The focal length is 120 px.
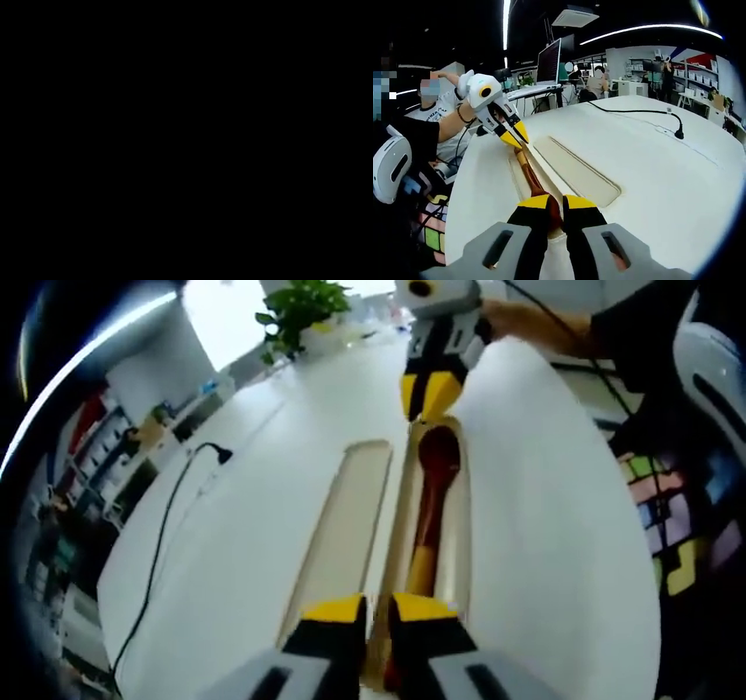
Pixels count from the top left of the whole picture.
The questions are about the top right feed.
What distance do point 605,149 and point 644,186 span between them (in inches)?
4.70

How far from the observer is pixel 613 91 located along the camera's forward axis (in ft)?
9.626

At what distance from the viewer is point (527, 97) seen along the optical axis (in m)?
0.507

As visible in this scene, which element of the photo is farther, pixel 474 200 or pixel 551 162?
pixel 551 162

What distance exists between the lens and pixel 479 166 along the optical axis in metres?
0.252

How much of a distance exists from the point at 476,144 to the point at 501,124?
222 millimetres

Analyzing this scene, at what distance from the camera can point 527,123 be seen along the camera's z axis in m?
0.473

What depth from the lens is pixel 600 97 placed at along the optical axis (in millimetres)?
2191

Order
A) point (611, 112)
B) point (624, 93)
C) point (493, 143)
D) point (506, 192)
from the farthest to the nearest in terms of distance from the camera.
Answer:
1. point (624, 93)
2. point (611, 112)
3. point (493, 143)
4. point (506, 192)

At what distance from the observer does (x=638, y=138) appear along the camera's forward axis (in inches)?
10.71

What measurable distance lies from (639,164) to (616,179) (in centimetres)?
6.4

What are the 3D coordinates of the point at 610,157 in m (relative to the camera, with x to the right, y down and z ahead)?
(0.105, 0.035, 0.228)

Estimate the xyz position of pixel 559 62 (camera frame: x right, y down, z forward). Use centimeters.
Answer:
(0.6, -35.2, 47.9)

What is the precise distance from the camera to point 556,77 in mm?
512

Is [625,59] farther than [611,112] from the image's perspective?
Yes

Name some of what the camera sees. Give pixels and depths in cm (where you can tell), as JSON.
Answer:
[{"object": "colourful puzzle cube", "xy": [431, 236]}, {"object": "wooden spoon", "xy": [529, 172], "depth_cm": 20.2}, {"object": "white cutlery case", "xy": [521, 181], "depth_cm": 20.2}, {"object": "black cable", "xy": [635, 110]}]

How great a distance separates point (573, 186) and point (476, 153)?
0.304 metres

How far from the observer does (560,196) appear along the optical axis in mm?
164
